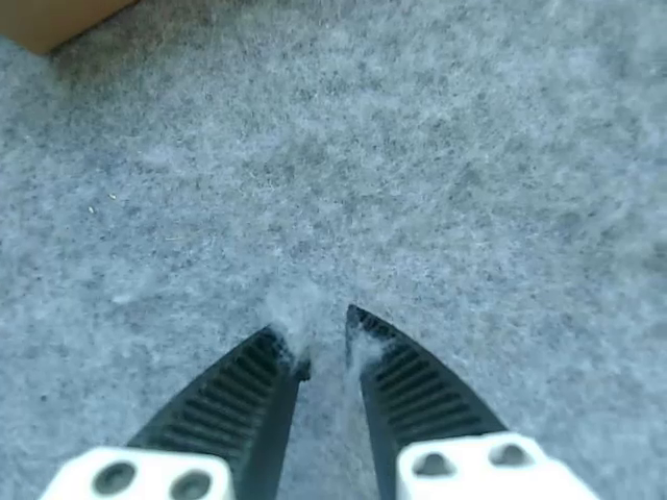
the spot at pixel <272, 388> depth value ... 10.4 cm
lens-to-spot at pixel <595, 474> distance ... 11.9 cm
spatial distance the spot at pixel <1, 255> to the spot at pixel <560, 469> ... 17.1 cm
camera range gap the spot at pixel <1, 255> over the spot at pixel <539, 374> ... 3.4 cm
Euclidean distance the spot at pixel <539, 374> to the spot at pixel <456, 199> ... 5.1 cm
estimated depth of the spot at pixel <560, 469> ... 7.3 cm
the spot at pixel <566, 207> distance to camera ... 12.4 cm
